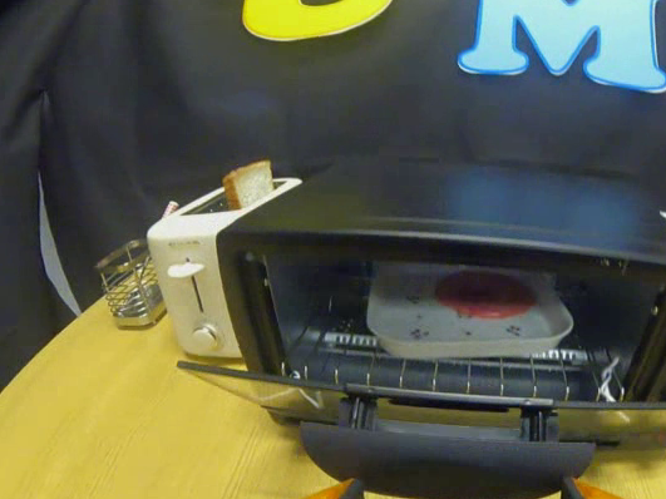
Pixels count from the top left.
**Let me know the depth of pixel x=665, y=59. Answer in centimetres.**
Roughly 47.6 cm from the viewpoint.

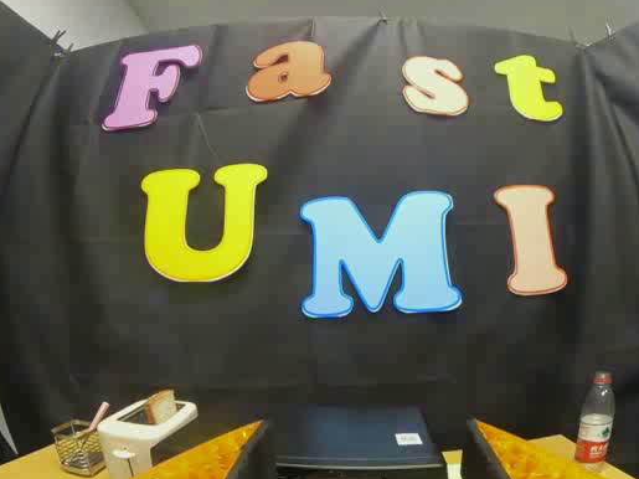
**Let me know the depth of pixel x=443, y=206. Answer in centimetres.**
Roughly 91.4 cm from the viewpoint.

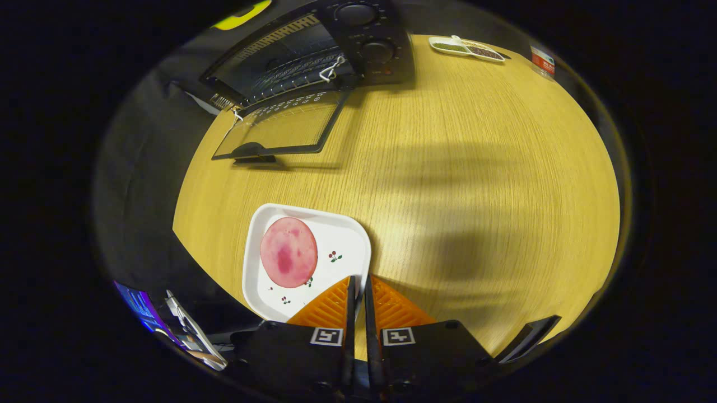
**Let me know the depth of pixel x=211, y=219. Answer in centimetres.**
Roughly 27.0 cm from the viewpoint.

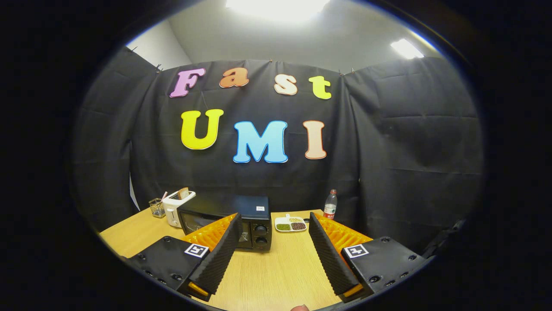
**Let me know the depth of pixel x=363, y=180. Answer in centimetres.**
Roughly 86.1 cm from the viewpoint.

